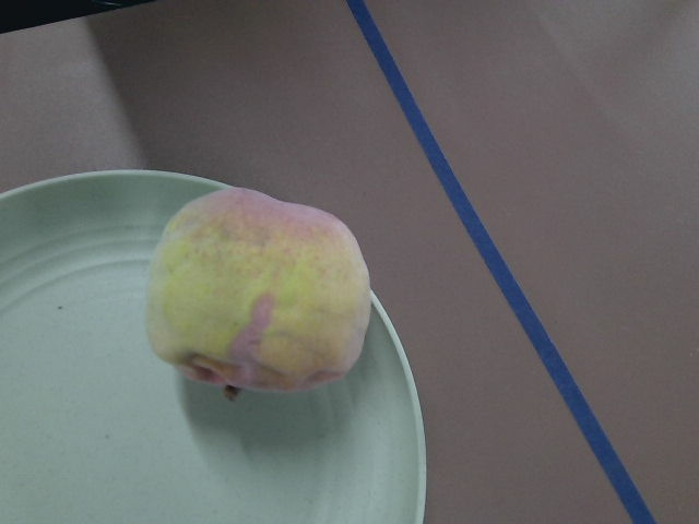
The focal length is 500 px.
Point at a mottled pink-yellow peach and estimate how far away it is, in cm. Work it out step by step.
Location: (260, 295)
Opposite edges: (150, 272), (370, 310)
Span in the image = √((370 - 150)² + (310 - 272)²) = 223 px
Physical span ≈ 7.5 cm
Depth = focal length × physical span / span in the image = 500 × 7.5 / 223 = 16.8 cm
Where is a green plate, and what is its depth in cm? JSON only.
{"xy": [113, 439], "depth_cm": 20.1}
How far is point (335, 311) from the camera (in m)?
0.162
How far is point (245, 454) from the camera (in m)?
0.206
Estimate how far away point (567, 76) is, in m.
0.315
